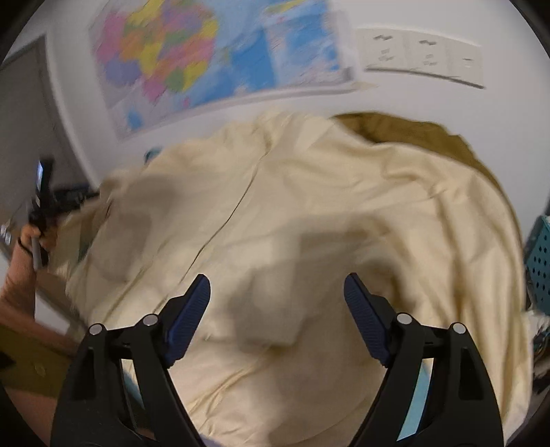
camera range to point (205,116) (centimeters)	50.6
camera range to point (103,317) (centimeters)	20.5
camera range to point (376,120) (centimeters)	29.7
camera range to point (301,371) (centimeters)	14.9
camera range to point (319,202) (centimeters)	26.8
camera range to point (358,310) (centimeters)	8.9
